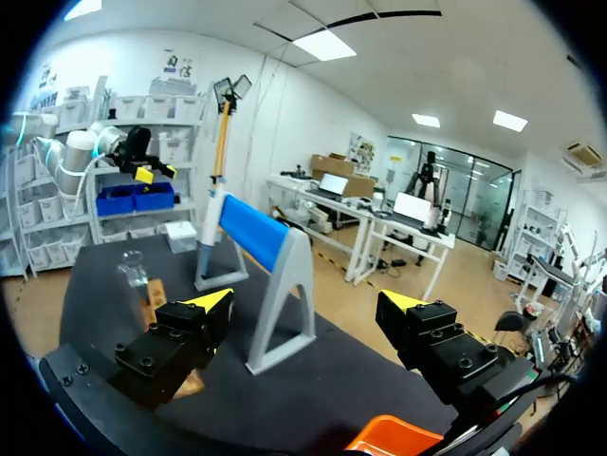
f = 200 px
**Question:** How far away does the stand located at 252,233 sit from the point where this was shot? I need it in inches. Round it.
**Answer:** 12 in

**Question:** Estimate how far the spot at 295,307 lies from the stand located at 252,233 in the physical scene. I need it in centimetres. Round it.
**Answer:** 27 cm

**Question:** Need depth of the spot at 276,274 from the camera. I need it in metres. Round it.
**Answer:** 0.26 m

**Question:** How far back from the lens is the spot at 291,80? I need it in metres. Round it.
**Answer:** 2.59 m

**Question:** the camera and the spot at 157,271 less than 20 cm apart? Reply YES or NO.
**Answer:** NO

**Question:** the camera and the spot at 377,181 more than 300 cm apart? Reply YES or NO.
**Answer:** YES

